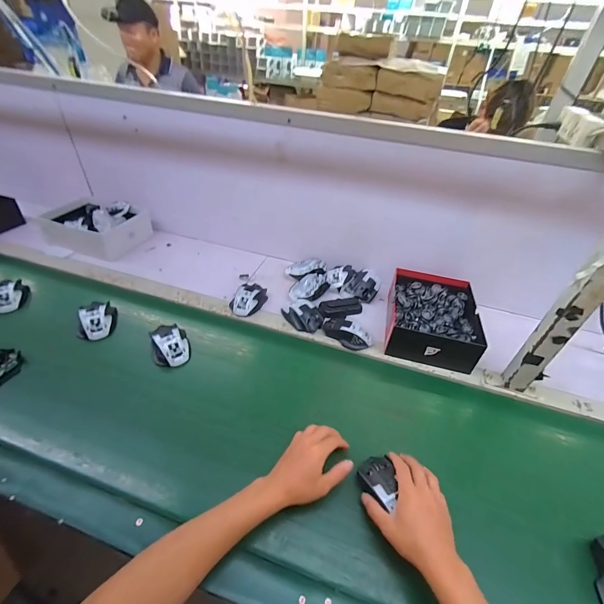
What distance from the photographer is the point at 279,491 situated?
0.435 metres

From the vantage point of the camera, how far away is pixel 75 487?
1.510 feet

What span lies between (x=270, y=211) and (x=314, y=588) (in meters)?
1.016

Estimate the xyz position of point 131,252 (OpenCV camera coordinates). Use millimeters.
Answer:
(-516, -151, 965)

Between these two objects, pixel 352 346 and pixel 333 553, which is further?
pixel 352 346

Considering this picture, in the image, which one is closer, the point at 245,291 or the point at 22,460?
the point at 22,460

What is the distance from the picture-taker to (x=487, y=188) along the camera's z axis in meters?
0.940

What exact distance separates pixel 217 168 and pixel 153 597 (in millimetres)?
1037

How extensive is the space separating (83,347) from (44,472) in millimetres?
273

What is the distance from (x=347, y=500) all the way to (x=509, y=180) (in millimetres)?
916

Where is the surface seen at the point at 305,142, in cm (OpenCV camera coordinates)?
(1.0, -52.2, 104.0)

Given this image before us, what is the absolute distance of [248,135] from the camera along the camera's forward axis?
1003mm

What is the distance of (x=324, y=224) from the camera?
118.2 cm

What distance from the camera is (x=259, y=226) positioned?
45.49 inches

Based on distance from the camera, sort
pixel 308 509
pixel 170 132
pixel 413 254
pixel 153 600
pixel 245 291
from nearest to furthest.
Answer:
pixel 153 600 → pixel 308 509 → pixel 245 291 → pixel 170 132 → pixel 413 254

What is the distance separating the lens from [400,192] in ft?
3.569

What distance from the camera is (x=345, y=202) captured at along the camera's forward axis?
3.763 ft

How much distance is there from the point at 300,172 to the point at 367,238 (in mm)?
337

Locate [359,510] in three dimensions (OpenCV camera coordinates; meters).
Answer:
(0.084, 0.304, 0.464)

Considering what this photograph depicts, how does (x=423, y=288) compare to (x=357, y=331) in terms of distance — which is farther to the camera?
(x=423, y=288)

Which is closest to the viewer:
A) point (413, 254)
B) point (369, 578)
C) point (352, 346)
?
point (369, 578)

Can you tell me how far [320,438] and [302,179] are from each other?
88.5 cm

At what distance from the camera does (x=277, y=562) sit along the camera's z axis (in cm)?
42.5
